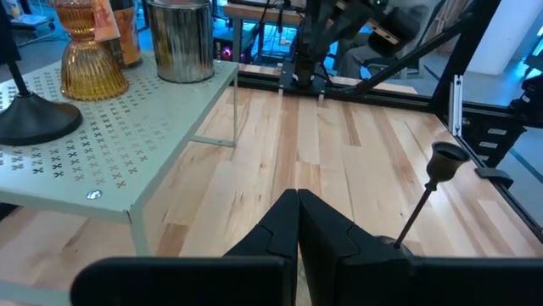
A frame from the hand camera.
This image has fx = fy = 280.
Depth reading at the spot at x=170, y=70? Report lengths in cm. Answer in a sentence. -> In this image, the depth of the spot at x=170, y=70 is roughly 34.0 centimetres.
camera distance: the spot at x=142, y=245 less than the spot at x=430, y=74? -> yes
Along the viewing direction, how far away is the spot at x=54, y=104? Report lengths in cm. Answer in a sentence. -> From the viewpoint of this photo, the spot at x=54, y=104 is 24.3 centimetres away.
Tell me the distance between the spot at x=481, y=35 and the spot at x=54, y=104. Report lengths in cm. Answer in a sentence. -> The segment joining the spot at x=481, y=35 and the spot at x=54, y=104 has a length of 78.3 centimetres.
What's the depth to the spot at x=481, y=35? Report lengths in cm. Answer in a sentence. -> The spot at x=481, y=35 lies at roughly 60.4 centimetres from the camera.
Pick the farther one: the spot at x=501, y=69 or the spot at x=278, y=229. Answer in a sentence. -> Comparing the spot at x=501, y=69 with the spot at x=278, y=229, the object at greater depth is the spot at x=501, y=69.
